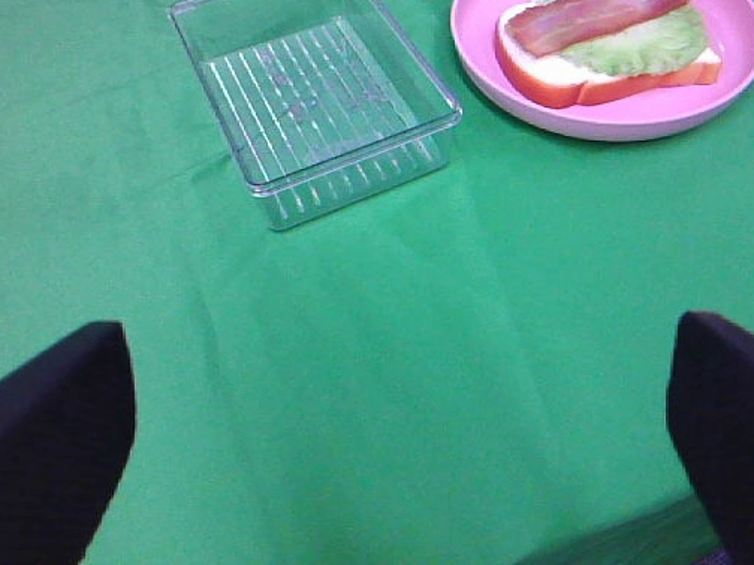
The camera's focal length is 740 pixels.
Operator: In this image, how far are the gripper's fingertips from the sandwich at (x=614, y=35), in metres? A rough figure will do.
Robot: 0.43
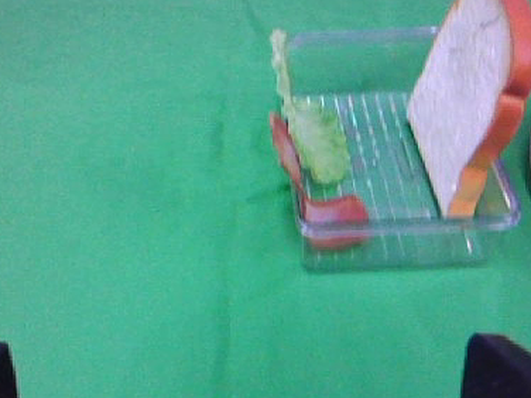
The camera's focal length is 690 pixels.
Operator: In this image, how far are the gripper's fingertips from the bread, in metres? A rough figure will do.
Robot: 0.36
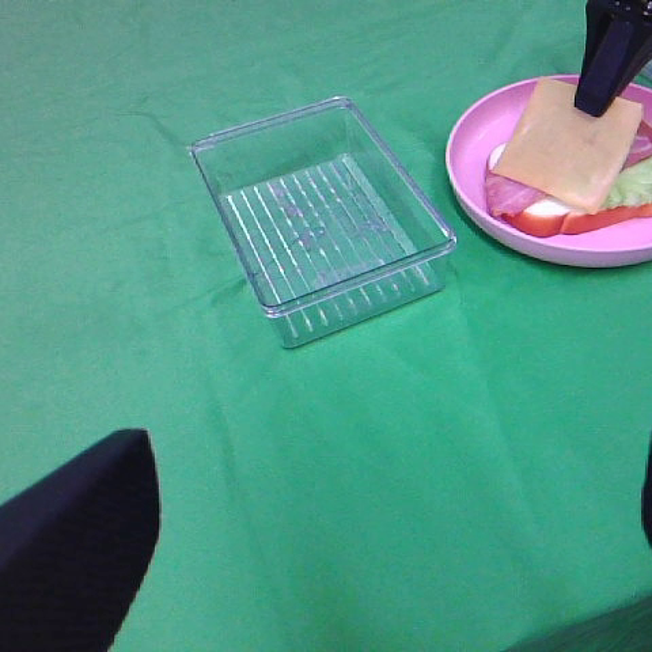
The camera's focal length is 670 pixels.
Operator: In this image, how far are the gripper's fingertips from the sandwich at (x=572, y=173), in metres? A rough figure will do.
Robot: 0.41
